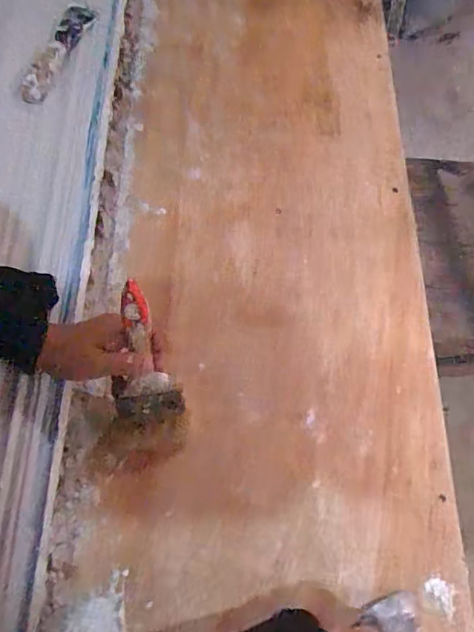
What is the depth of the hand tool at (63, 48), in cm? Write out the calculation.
Opposite edges: (85, 6), (23, 101)
Physical size parallel to the image plane ≈ 14.2 cm
Apparent size = √((85 − 23)² + (101 − 6)²) = 113 px
Focal length ≈ 510 px
Depth = focal length × physical size ÷ apparent size = 510 × 14.2 ÷ 113 = 64.1 cm
